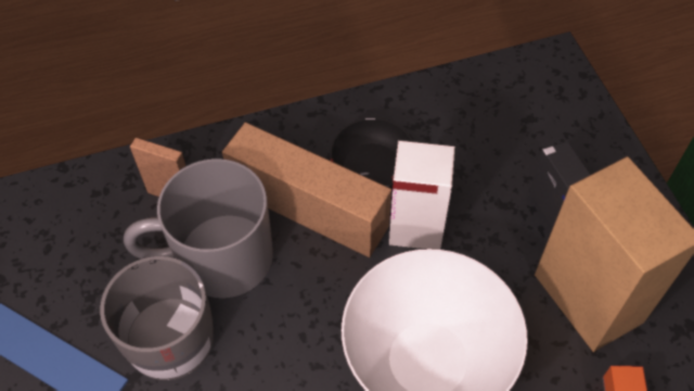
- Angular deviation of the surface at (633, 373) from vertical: 89 degrees
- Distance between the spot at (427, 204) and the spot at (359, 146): 5.2 inches
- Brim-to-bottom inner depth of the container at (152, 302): 2.4 inches
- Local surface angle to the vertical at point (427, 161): 90 degrees
